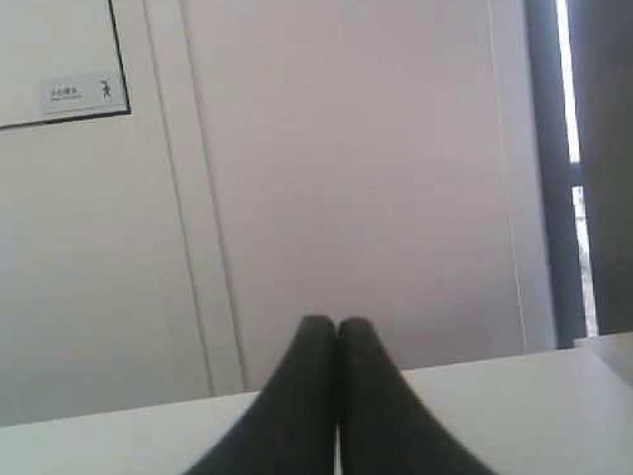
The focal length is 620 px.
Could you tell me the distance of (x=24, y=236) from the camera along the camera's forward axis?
1068 millimetres

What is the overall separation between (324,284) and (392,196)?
192 mm

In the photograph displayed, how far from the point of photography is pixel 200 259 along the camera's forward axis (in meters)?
1.069

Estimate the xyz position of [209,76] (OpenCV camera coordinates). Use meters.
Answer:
(-0.176, -0.265, 1.007)

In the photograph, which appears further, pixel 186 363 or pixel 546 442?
pixel 186 363

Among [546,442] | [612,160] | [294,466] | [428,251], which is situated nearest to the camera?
[294,466]

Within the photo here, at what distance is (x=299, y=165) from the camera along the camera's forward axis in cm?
103.3

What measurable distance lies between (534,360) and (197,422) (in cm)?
39.9

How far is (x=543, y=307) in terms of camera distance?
3.530ft

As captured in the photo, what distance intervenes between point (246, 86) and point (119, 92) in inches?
8.18

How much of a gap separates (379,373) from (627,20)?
0.916 m

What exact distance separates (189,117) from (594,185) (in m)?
0.668

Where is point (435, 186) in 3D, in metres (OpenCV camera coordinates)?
(0.200, -0.086, 1.036)

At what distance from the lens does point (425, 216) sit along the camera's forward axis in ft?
3.434

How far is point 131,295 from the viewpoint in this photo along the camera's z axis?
1.084 metres

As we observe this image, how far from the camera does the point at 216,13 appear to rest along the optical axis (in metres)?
0.987

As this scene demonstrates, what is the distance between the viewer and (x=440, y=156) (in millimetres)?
1026

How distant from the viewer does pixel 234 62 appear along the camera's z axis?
39.44 inches

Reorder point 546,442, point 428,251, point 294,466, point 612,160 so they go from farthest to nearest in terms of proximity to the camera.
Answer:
point 428,251 > point 612,160 > point 546,442 > point 294,466

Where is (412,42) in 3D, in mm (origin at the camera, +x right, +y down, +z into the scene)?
(157, -319, 993)

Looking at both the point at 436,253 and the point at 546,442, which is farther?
the point at 436,253

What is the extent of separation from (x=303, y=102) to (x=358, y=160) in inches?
5.23

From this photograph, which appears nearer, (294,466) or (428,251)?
(294,466)
